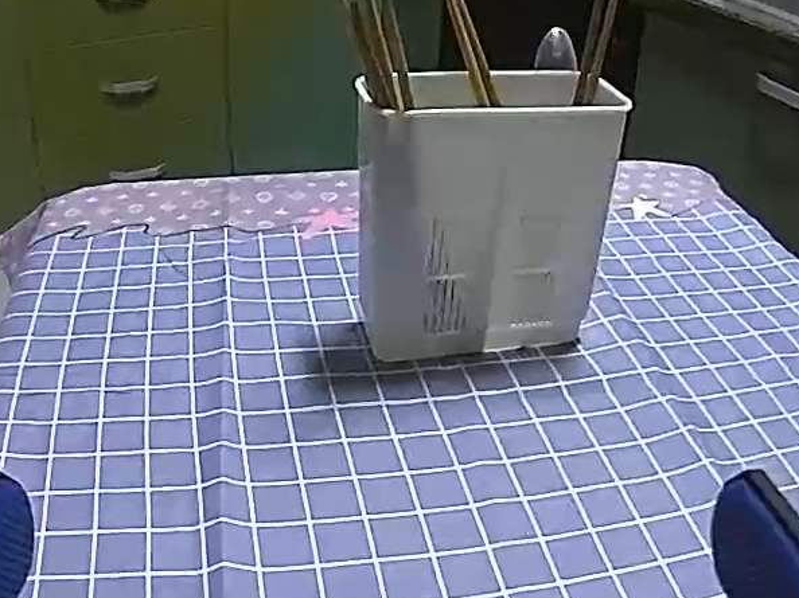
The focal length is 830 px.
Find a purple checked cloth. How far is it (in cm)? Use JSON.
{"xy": [447, 555], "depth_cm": 36.6}
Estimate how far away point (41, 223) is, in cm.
63.7
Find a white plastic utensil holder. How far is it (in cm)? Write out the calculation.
Location: (490, 219)
Edge pixels: (359, 216), (608, 214)
Size in the image = sqrt((608 - 359)^2 + (216 - 214)^2) = 249 px
True size: about 14.4 cm
Distance from the camera = focal length * true size / size in the image = 830 * 14.4 / 249 = 48.0 cm
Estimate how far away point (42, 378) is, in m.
0.468
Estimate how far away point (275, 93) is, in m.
2.042
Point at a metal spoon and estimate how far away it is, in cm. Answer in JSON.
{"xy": [557, 51], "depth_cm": 47.8}
